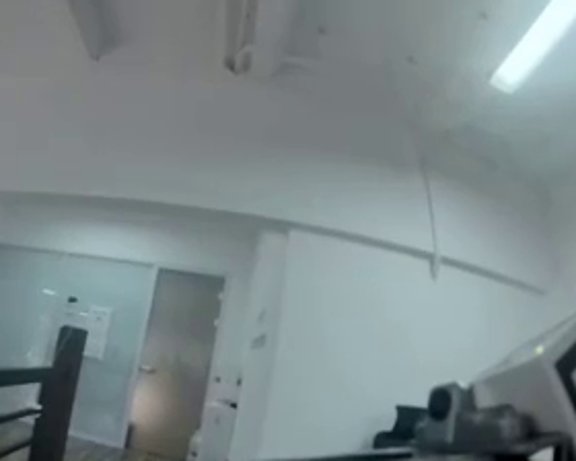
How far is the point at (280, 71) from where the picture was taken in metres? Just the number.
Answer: 2.70
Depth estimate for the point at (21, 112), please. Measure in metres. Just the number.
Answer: 2.04
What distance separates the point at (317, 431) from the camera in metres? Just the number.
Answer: 1.67
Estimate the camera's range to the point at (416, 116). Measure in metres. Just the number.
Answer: 2.93
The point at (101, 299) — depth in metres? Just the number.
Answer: 3.47
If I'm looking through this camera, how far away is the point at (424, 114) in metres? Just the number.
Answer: 2.92
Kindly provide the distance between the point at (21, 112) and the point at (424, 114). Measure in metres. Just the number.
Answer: 3.46
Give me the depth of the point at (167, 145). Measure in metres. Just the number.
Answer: 2.17
